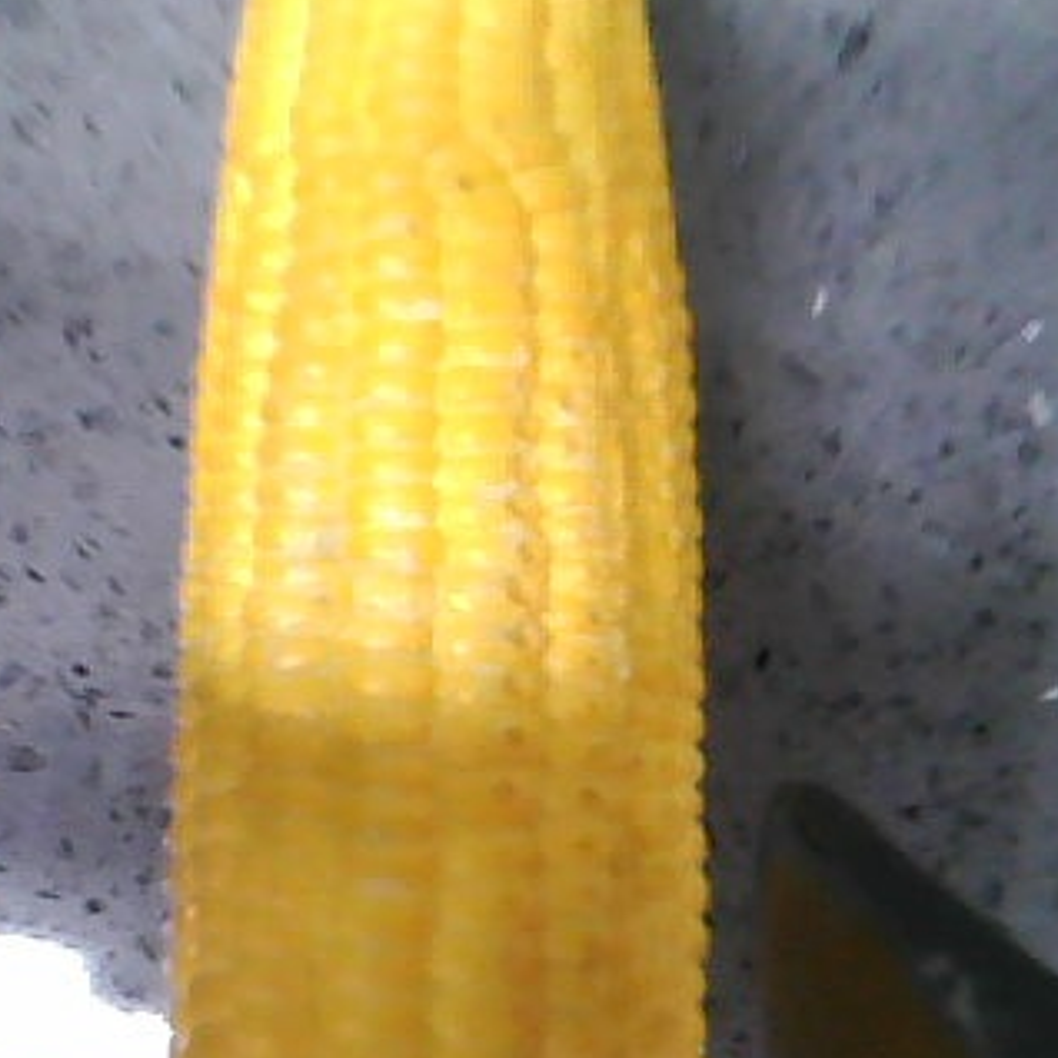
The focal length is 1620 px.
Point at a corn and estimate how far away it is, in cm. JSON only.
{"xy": [440, 823], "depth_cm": 13.5}
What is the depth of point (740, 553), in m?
0.185
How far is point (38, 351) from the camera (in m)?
0.190
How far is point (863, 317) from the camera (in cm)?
18.8
